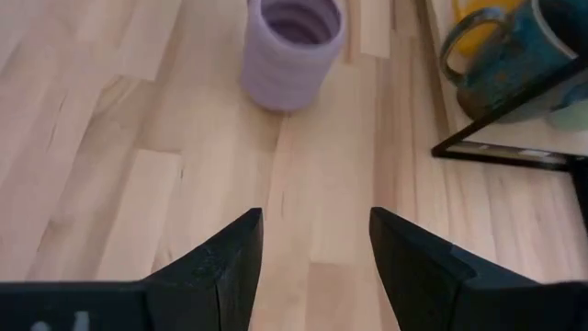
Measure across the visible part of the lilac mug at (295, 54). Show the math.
True size ≈ 8.8 cm
Opposite edges: (243, 49), (337, 58)
Size in the image = √((337 - 243)² + (58 - 49)²) = 94 px
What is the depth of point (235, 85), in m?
0.335
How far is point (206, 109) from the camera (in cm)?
31.7
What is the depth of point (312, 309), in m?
0.270
